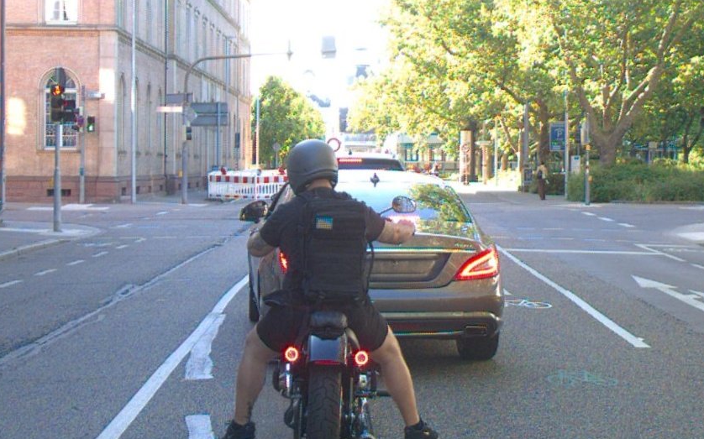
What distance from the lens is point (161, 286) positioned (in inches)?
687

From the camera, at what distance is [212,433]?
7841 mm

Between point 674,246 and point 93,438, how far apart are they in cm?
2018

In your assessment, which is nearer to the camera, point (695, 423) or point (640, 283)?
point (695, 423)

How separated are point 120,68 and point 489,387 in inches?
1634

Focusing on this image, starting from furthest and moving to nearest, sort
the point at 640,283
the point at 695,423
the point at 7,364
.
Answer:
the point at 640,283
the point at 7,364
the point at 695,423

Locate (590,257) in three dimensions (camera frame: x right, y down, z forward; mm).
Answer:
(4043, 612, 22975)

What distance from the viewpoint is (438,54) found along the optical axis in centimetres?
7714

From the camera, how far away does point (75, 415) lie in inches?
336

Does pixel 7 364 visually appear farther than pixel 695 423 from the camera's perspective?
Yes

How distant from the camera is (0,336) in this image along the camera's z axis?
41.3 ft

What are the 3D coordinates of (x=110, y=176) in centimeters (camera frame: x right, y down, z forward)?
(-854, -146, 4828)

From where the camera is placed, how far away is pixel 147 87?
55.4 metres

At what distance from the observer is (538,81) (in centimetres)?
6867

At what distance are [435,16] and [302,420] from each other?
69.0m

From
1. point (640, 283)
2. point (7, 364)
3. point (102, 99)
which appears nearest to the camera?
point (7, 364)

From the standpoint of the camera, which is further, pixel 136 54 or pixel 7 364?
pixel 136 54

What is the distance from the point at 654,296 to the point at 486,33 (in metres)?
53.7

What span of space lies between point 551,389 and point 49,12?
41.9m

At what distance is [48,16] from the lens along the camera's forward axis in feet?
159

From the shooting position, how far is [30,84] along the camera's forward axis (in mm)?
48341

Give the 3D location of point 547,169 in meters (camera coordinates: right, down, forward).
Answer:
(9.04, -2.21, 62.56)

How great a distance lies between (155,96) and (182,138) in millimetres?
6458
